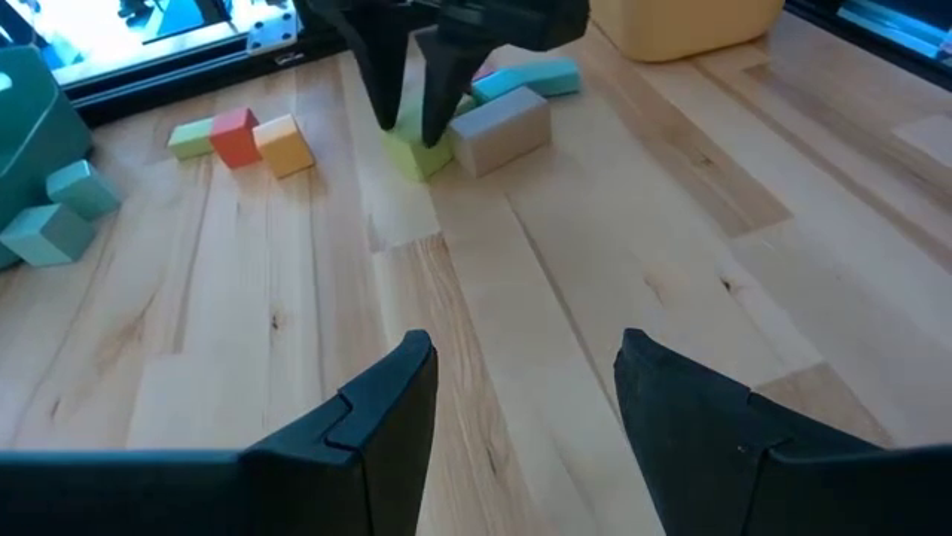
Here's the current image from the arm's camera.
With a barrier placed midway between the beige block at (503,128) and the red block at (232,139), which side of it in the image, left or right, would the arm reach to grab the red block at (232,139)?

Left.

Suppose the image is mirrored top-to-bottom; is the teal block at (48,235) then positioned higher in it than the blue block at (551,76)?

Yes.

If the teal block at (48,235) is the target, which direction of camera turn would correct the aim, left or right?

Left.

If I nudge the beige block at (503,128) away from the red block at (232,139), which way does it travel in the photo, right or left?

Right.

